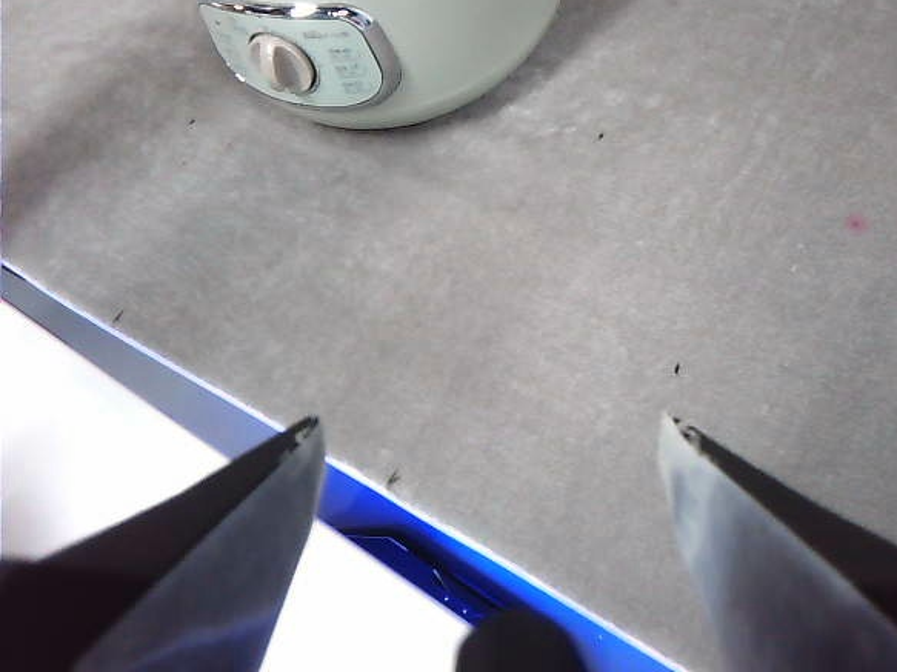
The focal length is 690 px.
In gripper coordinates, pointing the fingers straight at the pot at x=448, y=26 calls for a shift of 3.2 centimetres left and 7.4 centimetres up.
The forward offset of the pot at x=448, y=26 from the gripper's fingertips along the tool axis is 31.5 centimetres.
